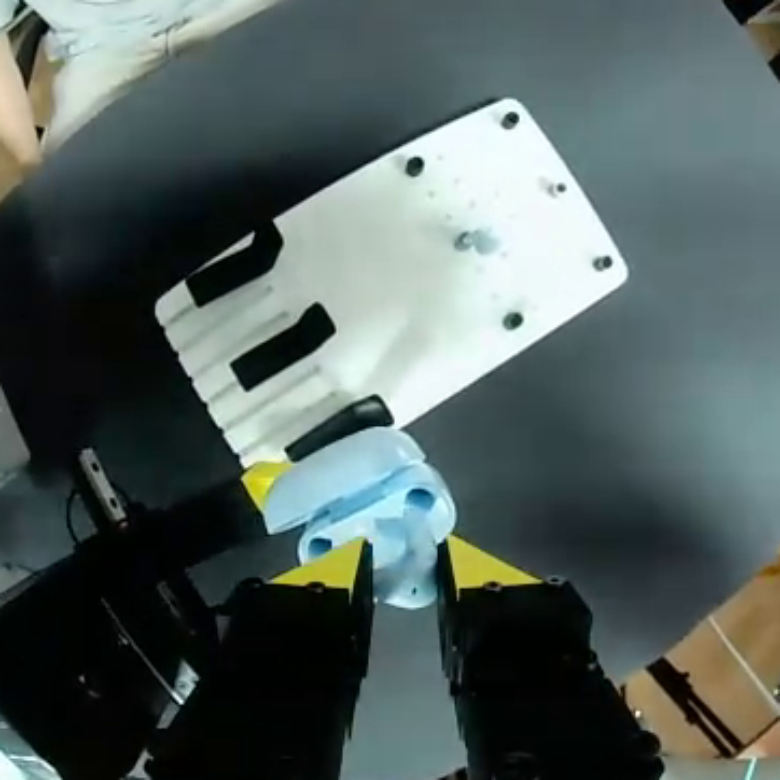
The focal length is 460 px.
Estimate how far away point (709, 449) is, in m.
0.33
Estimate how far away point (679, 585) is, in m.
0.33
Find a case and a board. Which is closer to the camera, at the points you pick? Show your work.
Case: pixel (367, 492), depth ≈ 12.5 cm
Board: pixel (447, 307), depth ≈ 29.0 cm
Compare the depths: 12.5 < 29.0
Closer to the camera: case
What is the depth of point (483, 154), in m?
0.29
